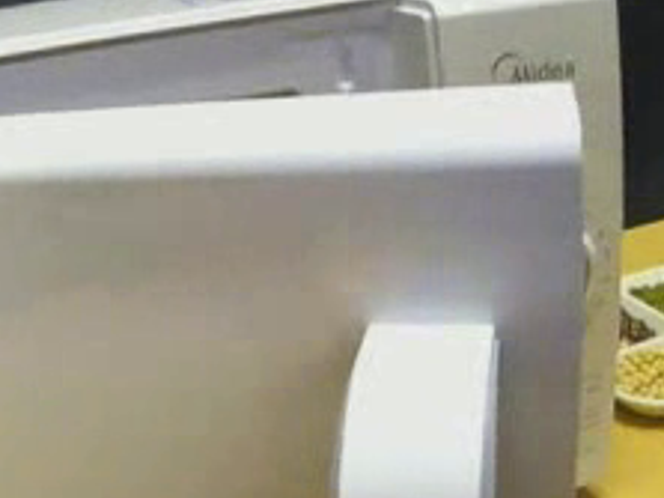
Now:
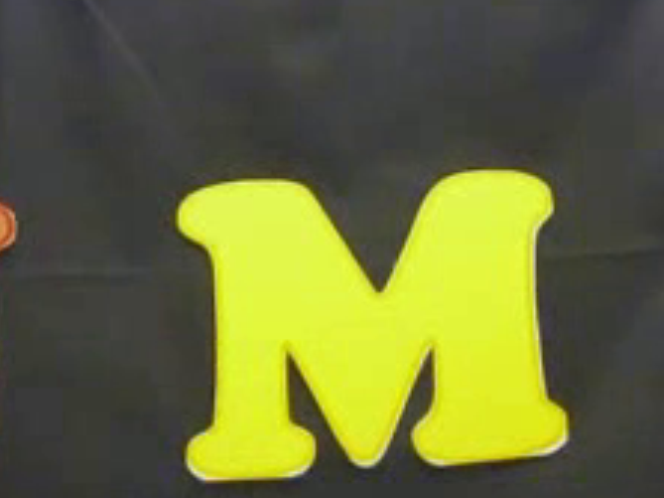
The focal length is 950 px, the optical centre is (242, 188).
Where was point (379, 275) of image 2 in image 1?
out of view
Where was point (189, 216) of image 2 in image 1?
out of view
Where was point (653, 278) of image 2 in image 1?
out of view
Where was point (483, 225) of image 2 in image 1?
out of view
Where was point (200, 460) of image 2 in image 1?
out of view
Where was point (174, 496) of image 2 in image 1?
out of view
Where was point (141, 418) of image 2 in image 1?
out of view
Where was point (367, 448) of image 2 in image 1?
out of view
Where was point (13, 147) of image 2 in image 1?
out of view
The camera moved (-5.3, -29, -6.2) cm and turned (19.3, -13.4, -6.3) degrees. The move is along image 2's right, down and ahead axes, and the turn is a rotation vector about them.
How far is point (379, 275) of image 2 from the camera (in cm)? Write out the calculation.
Match in image 1: out of view, so can't triangulate
Estimated depth ≈ 80.7 cm
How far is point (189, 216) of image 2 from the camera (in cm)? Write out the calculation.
Match in image 1: out of view, so can't triangulate
Estimated depth ≈ 80.4 cm
